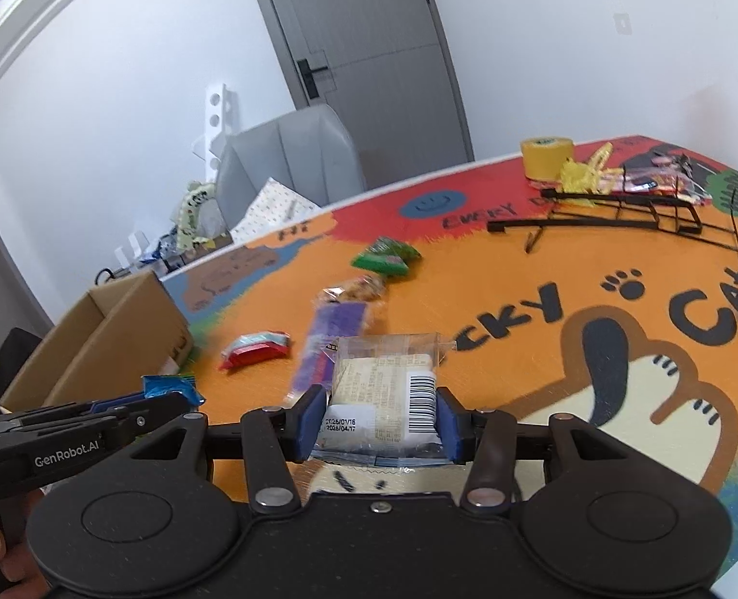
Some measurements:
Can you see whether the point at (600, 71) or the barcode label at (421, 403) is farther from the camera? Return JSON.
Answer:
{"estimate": "point at (600, 71)"}
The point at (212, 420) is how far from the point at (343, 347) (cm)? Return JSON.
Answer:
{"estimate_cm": 18.3}
